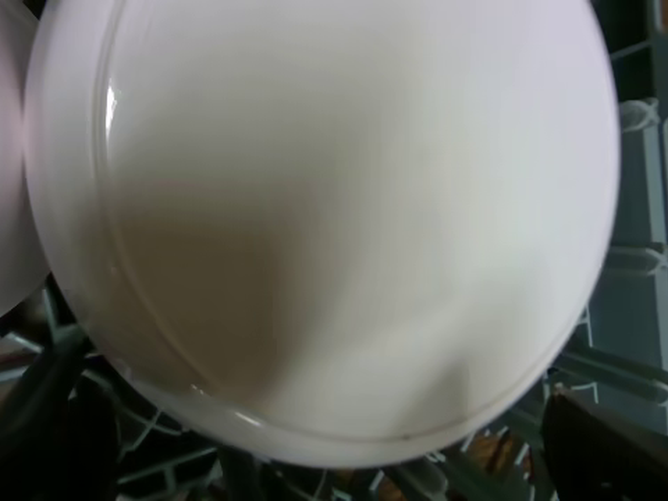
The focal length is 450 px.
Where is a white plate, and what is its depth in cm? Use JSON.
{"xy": [323, 166], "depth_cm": 10.8}
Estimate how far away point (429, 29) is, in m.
0.114
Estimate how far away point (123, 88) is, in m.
0.092
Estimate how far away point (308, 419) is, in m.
0.111
